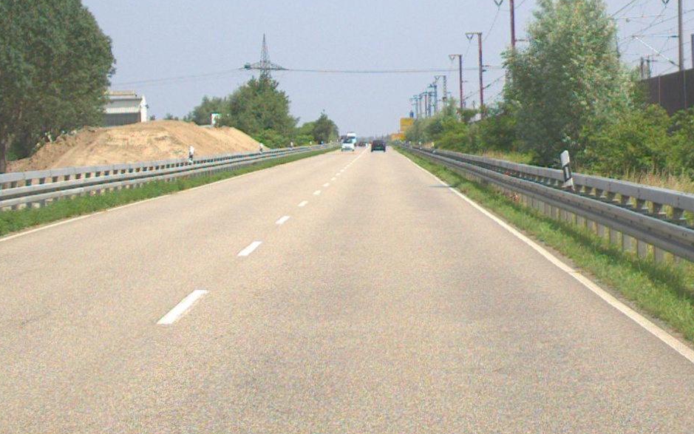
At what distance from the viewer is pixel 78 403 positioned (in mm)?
14466

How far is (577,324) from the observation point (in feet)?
66.5

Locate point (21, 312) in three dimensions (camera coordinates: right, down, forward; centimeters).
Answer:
(-283, 82, 2209)

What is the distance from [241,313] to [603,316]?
10.2 feet

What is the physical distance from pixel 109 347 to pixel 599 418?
5372 mm

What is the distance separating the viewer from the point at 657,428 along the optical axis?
13.5 meters

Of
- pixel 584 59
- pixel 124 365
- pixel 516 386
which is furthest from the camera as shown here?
pixel 584 59

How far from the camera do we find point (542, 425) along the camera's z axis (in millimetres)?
13626

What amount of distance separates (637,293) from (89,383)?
10.0 metres

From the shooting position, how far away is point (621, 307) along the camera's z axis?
22.7 metres

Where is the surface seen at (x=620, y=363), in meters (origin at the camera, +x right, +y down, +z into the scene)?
(1.87, 0.99, 17.25)

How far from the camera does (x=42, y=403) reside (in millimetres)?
14552

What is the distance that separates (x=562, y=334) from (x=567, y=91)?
57074mm

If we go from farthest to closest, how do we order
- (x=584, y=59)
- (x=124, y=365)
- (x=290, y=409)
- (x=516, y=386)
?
(x=584, y=59) → (x=124, y=365) → (x=516, y=386) → (x=290, y=409)

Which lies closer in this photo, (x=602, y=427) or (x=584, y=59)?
(x=602, y=427)

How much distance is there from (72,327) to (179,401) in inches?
221

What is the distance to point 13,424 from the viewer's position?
13.4 m

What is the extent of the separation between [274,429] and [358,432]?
47 cm

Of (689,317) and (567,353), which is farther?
(689,317)

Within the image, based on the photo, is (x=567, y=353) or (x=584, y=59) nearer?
(x=567, y=353)

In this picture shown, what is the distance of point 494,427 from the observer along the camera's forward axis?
1337 cm

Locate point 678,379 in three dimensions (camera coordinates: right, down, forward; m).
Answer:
(2.11, 1.03, 16.09)

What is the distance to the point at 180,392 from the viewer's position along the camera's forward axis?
1508cm
